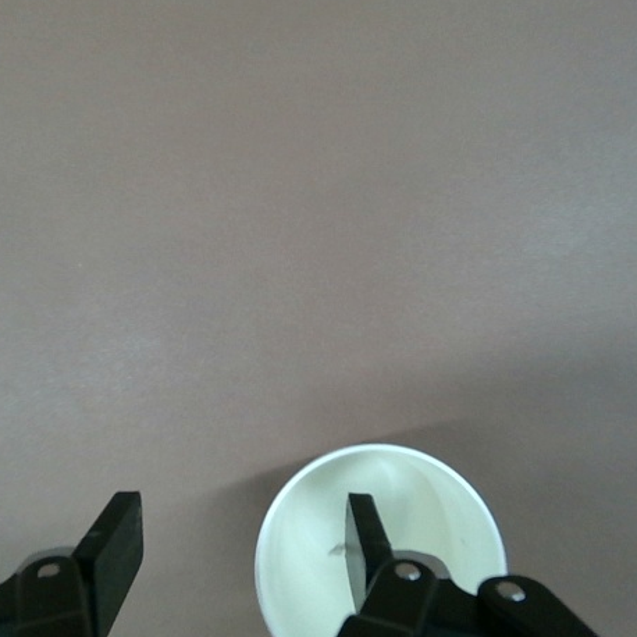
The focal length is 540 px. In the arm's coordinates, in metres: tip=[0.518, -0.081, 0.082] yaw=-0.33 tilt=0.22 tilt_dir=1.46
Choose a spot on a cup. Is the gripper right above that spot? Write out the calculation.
Cup: pixel (306, 551)
Spot straight below the gripper: (263, 489)
Gap right in the picture ≈ 0.020 m
Gap up in the picture ≈ -0.026 m
Picture right, in the arm's axes = (cos(yaw), sin(yaw)) = (cos(-0.33), sin(-0.33)) = (0.946, -0.324)
Picture up, in the arm's axes = (-sin(yaw), cos(yaw)) = (0.324, 0.946)
Move = gap right × picture right + gap up × picture up = 0.020 × (0.946, -0.324) + (-0.026) × (0.324, 0.946) = (0.010, -0.031) m
Goal = tip + move = (0.518, -0.081) + (0.010, -0.031) = (0.528, -0.112) m
Length of the move = √(0.010² + (-0.031)²) = 0.033 m
Lined up (within 0.02 m)? 0.033 ≥ 0.02, so no
